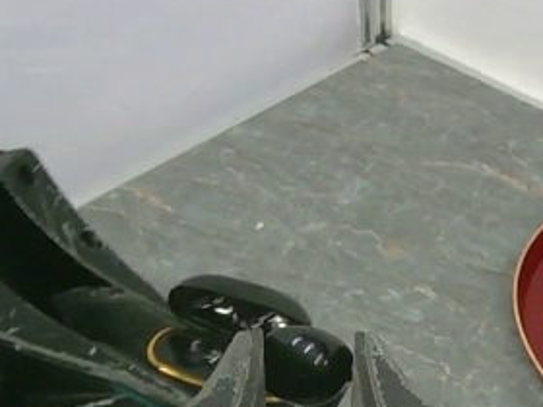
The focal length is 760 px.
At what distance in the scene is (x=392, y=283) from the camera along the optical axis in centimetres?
63.1

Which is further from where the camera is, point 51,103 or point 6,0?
point 51,103

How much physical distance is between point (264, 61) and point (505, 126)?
30.2cm

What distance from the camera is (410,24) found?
37.65 inches

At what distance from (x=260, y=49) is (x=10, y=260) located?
663 mm

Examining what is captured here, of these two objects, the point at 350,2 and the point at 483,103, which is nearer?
the point at 483,103

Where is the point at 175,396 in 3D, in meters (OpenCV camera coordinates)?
(-0.032, 0.064, 0.250)

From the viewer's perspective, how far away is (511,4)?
81.1 cm

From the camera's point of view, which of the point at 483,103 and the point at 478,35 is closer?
the point at 483,103

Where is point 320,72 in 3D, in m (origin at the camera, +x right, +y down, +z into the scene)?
(0.061, -0.156, 0.920)

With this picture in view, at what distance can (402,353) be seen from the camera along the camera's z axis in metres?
0.574

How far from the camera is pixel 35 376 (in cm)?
26.5

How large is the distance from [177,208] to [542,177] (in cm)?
35.2

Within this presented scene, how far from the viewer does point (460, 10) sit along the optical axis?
0.877 meters

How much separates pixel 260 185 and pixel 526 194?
25.5 cm

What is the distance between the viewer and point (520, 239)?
0.652 meters

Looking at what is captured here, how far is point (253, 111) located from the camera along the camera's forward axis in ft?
2.855
